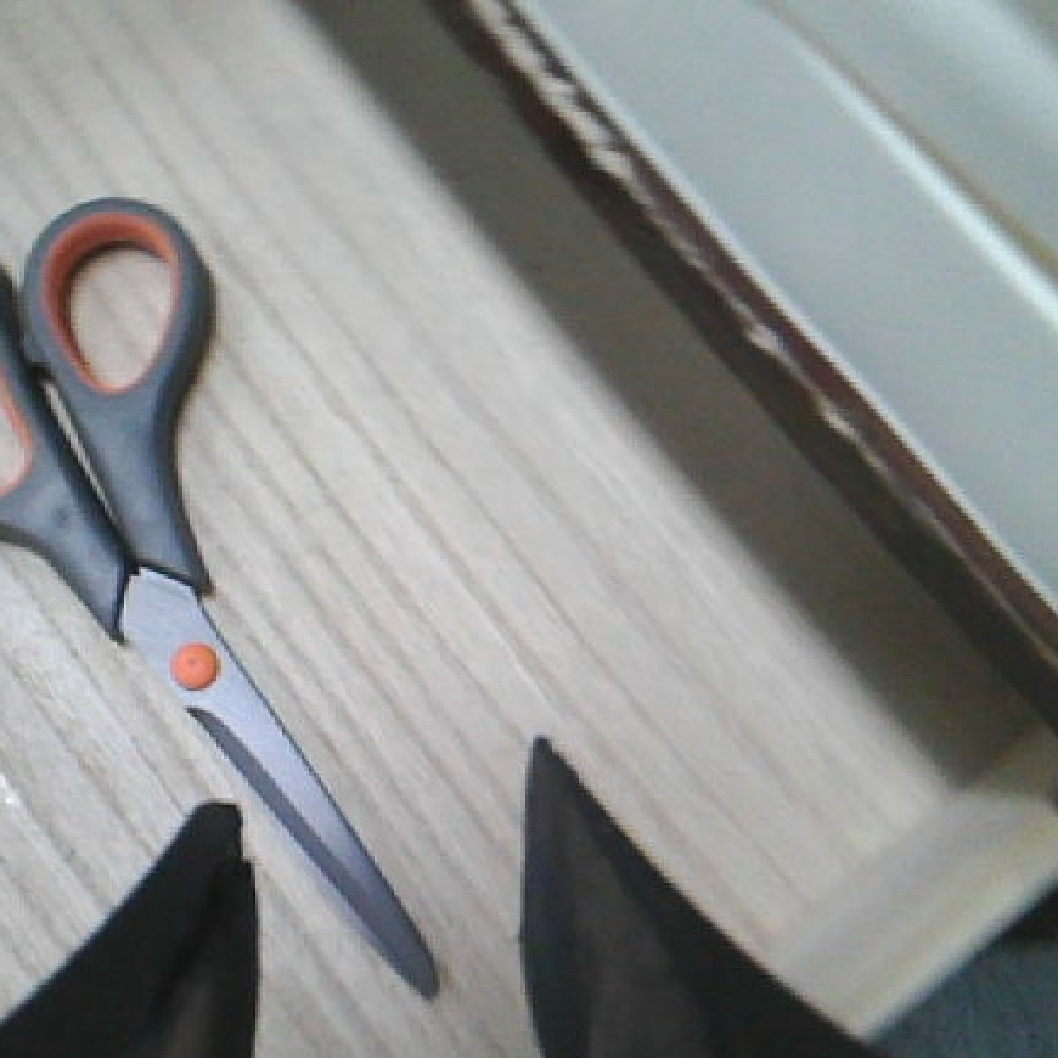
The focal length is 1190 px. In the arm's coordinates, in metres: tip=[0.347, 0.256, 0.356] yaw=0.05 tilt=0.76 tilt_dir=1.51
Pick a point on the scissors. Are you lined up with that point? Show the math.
Scissors: at (125, 548)
Spot straight below the gripper: (335, 973)
Error right in the image ≈ -0.045 m
Error up in the image ≈ 0.084 m
Image right, in the arm's axes = (cos(yaw), sin(yaw)) = (cos(0.05), sin(0.05)) = (0.999, 0.050)
Image up, in the arm's axes = (-sin(yaw), cos(yaw)) = (-0.050, 0.999)
Move = error right × image right + error up × image up = -0.045 × (0.999, 0.050) + 0.084 × (-0.050, 0.999) = (-0.049, 0.082) m
Target = tip + move = (0.347, 0.256) + (-0.049, 0.082) = (0.298, 0.338) m
Distance to move = √((-0.049)² + 0.082²) = 0.096 m
Lined up (within 0.02 m)? 0.096 ≥ 0.02, so no
